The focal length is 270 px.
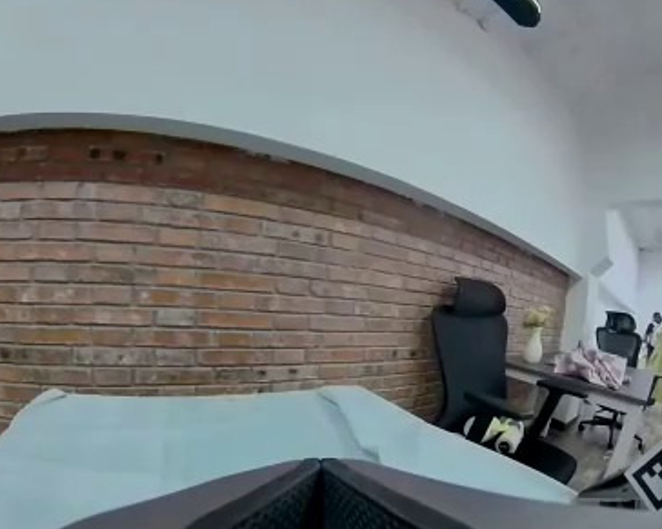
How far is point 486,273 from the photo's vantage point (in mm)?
1432

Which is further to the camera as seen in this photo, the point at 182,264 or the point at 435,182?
the point at 435,182

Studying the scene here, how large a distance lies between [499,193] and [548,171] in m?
0.825

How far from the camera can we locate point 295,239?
36.04 inches

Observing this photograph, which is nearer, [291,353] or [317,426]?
[317,426]

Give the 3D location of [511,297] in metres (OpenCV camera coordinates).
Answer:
(1.150, 0.164, 1.577)

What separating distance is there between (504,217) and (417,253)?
56.9 centimetres

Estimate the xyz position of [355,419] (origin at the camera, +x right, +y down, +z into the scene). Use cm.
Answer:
(5.6, 32.6, 52.0)

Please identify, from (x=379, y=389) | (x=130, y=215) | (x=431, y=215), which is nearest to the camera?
(x=130, y=215)

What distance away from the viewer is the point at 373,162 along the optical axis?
3.010ft

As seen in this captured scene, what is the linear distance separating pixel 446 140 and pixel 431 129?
0.089 meters

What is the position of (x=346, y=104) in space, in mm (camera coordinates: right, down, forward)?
(53, -531, 883)

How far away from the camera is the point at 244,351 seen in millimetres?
801

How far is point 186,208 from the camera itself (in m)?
0.760

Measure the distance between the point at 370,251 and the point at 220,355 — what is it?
65.1cm

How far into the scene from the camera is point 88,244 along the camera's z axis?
61.9 centimetres

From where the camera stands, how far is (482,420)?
747 mm

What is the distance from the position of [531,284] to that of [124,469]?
227.6cm

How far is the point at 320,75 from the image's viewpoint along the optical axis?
84.5 centimetres

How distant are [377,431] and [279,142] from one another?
0.776 metres

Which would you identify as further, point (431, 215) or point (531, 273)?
point (531, 273)

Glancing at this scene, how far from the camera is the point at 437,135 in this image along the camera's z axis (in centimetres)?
108.7

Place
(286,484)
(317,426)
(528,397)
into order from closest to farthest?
1. (286,484)
2. (317,426)
3. (528,397)
